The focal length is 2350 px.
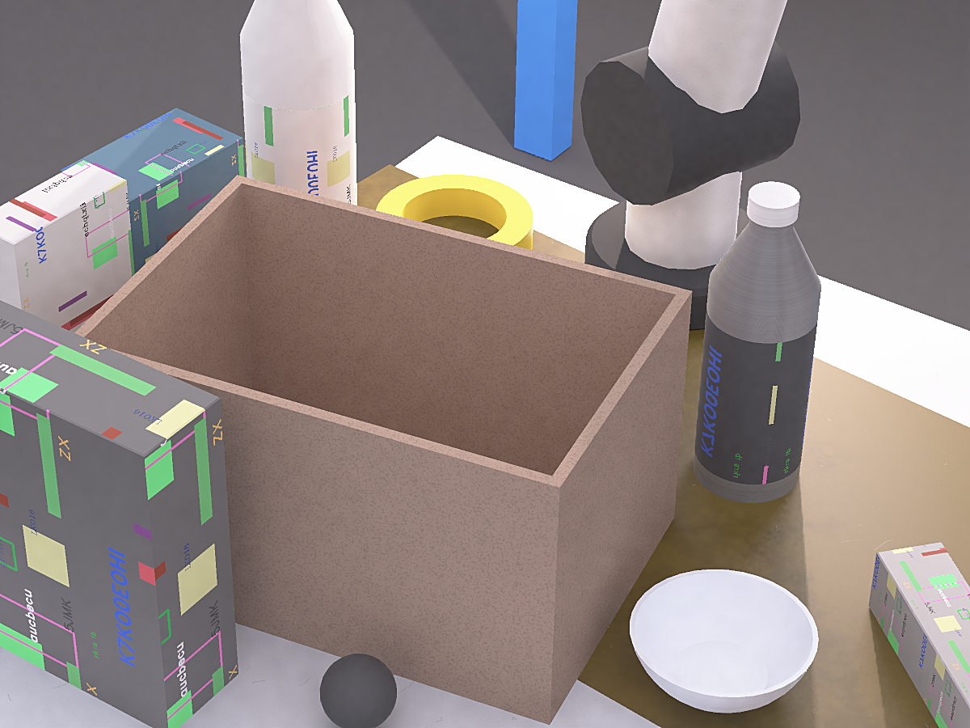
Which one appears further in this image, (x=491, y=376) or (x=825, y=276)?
(x=825, y=276)

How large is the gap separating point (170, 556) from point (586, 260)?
1.679 ft

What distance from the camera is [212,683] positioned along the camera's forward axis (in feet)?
4.334

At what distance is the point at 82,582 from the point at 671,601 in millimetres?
338

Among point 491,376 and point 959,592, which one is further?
point 491,376

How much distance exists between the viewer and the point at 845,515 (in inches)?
57.71

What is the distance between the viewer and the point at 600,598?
1.347 meters

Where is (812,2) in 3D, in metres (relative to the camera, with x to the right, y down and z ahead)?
(0.504, -0.555, 3.618)

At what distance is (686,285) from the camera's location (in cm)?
160.8

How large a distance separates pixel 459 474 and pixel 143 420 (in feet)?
0.549

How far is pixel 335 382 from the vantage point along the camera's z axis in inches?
59.41

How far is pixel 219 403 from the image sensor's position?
4.026 feet

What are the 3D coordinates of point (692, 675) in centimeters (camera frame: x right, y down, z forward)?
(11.8, 17.8, 134.1)

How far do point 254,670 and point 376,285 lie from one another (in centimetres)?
25.6

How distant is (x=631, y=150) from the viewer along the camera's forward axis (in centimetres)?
157.1

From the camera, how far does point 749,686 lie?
1335 mm

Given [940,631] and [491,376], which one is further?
[491,376]
